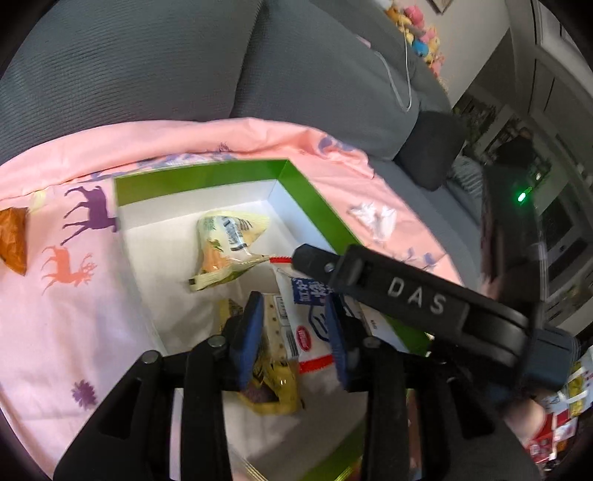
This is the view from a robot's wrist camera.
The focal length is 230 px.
Query: Find the real distance, not the image one, between point (x=322, y=370) and point (x=266, y=128). Roughly is fine.
Result: approximately 37 cm
Query: Point (x=420, y=196) vs point (x=322, y=370), which is nearer the lens?
Result: point (x=322, y=370)
Query: I'm wondering how far point (x=261, y=92) is from point (x=420, y=196). Roughly is fine.
Result: approximately 63 cm
Query: Find the real distance, not the image one, between point (x=161, y=367) and point (x=386, y=137). Roughly is fine.
Result: approximately 78 cm
Query: Which is nearer to the camera, would you say: point (x=386, y=137) or point (x=469, y=206)?
Result: point (x=386, y=137)
Query: Looking at this photo, is point (x=161, y=367) or point (x=261, y=92) farther from where the picture was taken?
Result: point (x=261, y=92)
Query: What is the depth value of point (x=266, y=128)? Roughly is fine.
Result: approximately 36 cm
